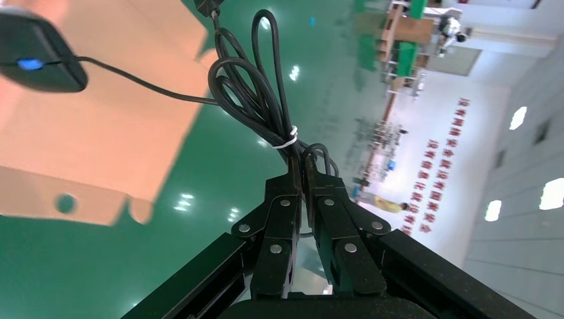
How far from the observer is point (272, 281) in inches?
3.12

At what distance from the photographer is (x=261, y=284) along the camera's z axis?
0.257ft

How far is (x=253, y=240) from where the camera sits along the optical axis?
0.327ft

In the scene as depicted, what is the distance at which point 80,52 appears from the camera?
307mm
